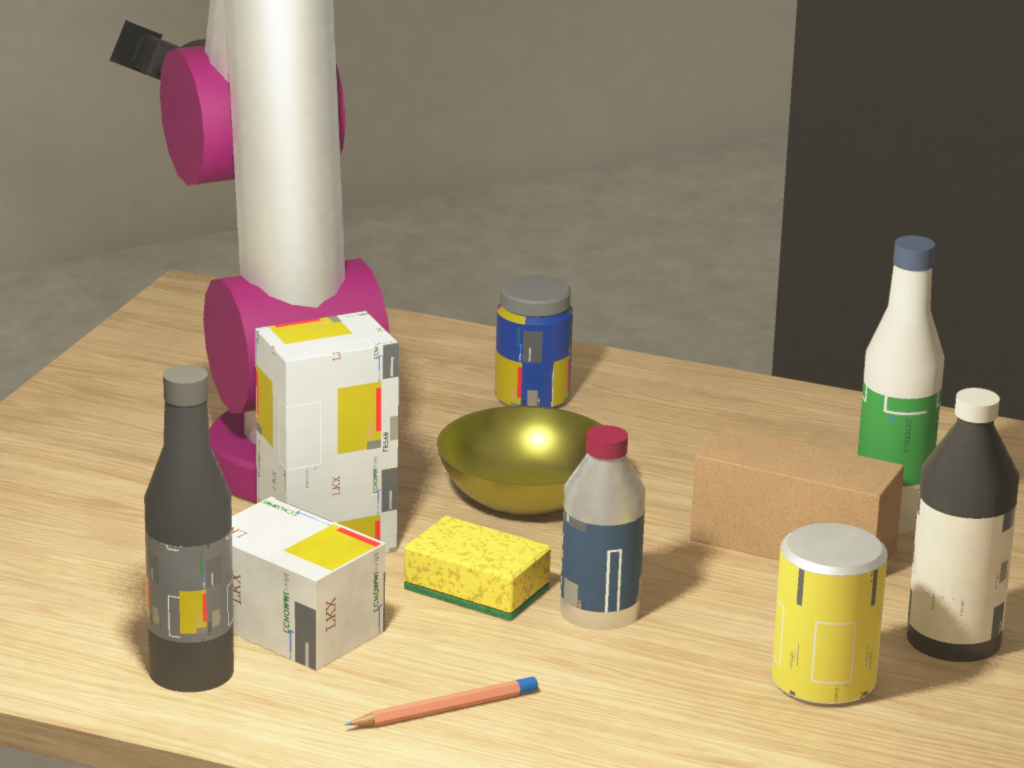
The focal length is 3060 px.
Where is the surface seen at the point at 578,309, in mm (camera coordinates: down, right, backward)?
(-120, 107, -4929)

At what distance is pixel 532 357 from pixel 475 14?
279.5 centimetres

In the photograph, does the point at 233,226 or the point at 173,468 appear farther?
the point at 233,226

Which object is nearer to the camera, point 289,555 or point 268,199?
point 289,555

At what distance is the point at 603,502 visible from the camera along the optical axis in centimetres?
219.2

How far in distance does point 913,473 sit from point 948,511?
0.21 metres

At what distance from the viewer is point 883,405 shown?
2.35 meters

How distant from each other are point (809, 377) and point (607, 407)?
1362 mm

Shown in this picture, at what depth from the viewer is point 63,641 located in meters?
2.20

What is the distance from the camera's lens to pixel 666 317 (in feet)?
16.11

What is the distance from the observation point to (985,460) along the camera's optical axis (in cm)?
215.1

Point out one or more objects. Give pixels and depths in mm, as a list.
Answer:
- bottle (964,537): 2164 mm

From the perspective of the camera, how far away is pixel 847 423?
8.410ft

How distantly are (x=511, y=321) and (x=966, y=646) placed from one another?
525 millimetres

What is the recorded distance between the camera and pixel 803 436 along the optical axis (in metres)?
2.54

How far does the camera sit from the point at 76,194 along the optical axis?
5.03 metres

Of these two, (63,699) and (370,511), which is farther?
(370,511)

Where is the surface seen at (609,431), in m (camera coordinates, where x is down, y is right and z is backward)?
(0.034, 0.070, -2.204)
